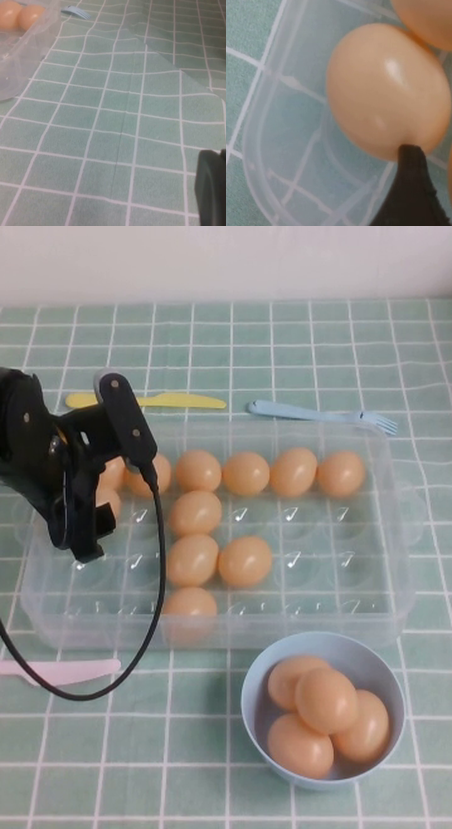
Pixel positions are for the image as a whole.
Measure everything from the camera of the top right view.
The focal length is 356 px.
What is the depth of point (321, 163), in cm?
17.5
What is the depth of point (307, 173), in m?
0.179
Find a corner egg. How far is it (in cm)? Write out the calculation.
Location: (386, 88)
Edge pixels: (371, 24), (401, 144)
Span in the image = sqrt((401 - 371)^2 + (144 - 24)^2) = 124 px
True span ≈ 4.5 cm
Distance from the camera = focal length * true span / span in the image = 356 * 4.5 / 124 = 12.9 cm
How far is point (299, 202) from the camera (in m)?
0.183
